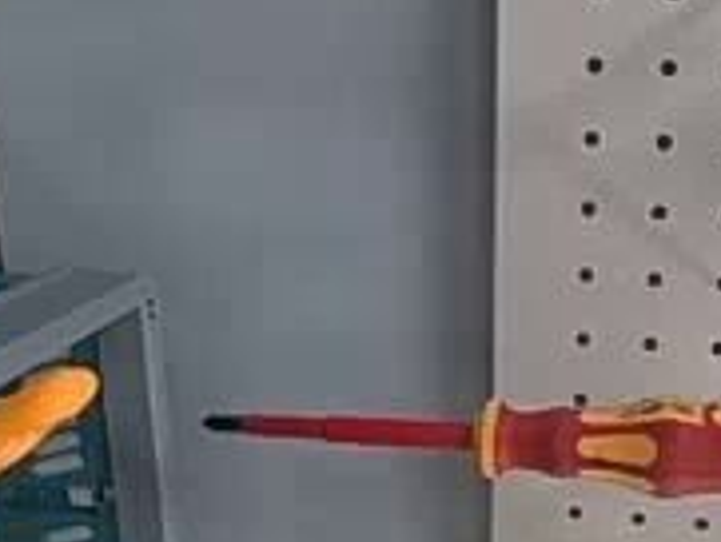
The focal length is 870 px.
### From the viewpoint of this shot, is the surface at (161, 205) under 0.6 m away?
Yes.

### Find the distance between the surface at (491, 536) and the surface at (161, 205). In m, please.
0.222 m.

### How far is the surface at (252, 253) from me, looking through this camera in m?
0.432 m.

### Is the surface at (583, 45) more distant from the camera than 0.25 m?
Yes.

### The surface at (491, 536) vs the surface at (225, 492): is the first one farther from the camera?
No.

### How far does the camera sit from the surface at (364, 380) in m?
0.435 m.

### Distance of the surface at (89, 41) from the lens in m?
0.423 m.

